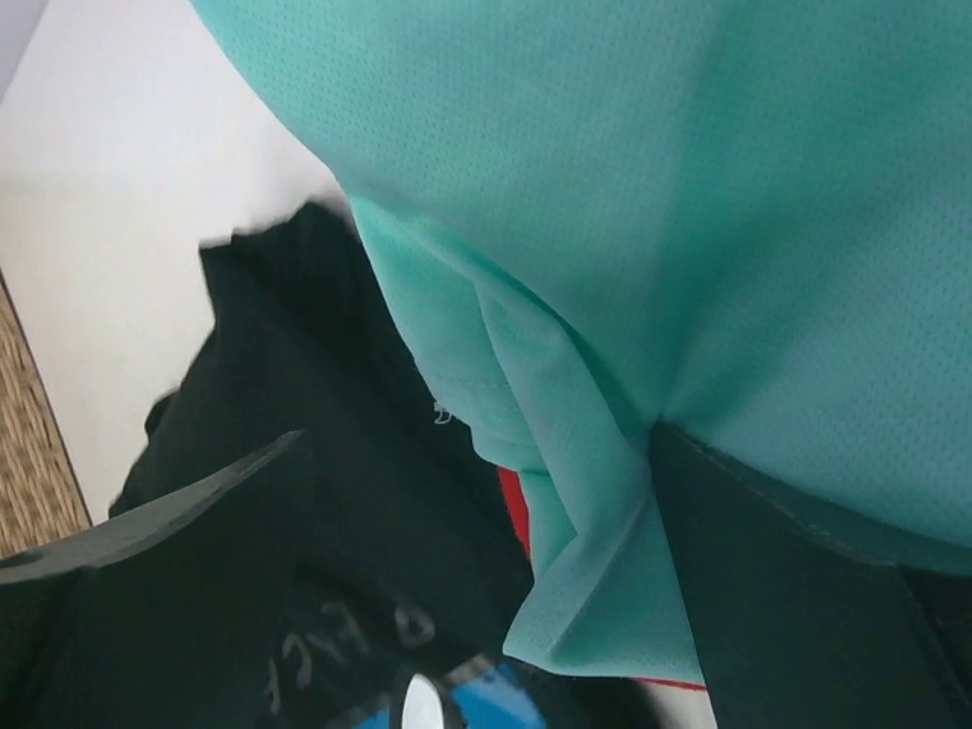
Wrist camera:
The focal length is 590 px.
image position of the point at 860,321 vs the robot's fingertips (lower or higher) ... higher
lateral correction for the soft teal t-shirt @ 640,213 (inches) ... right by 1.1
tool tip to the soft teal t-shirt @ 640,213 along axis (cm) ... 0.7
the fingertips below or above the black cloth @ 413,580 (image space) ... above
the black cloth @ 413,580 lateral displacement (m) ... left by 0.025
